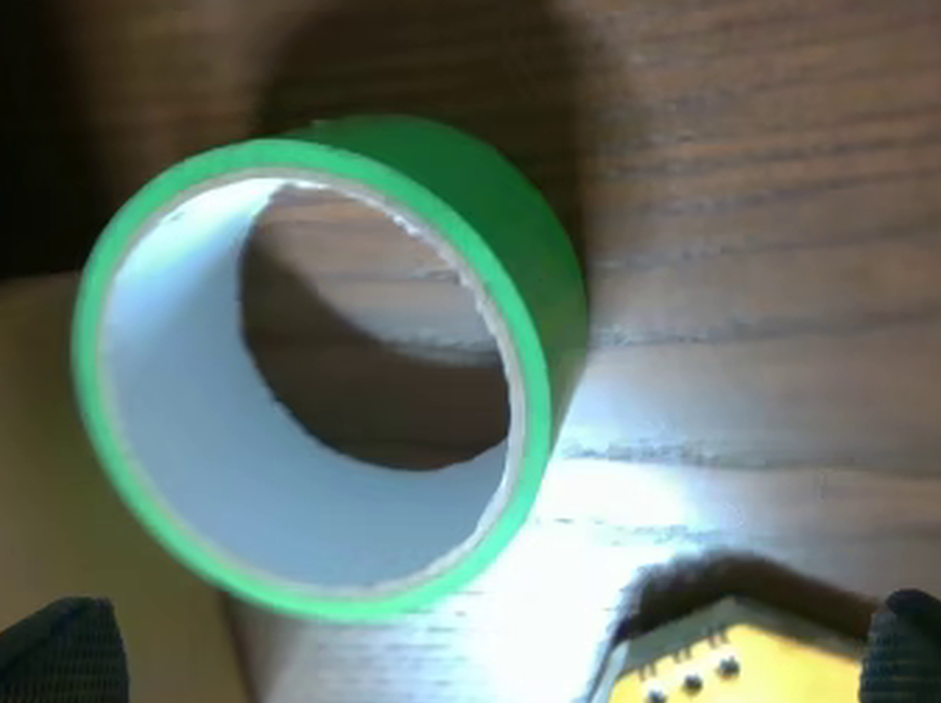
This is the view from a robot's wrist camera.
Is it a move to the right to line the TCP up with the tape roll located at 344,539? True or false? false
Is the tape roll located at 344,539 beyond where the jaws end up after a 10 cm advance along their pointing direction? True or false? false
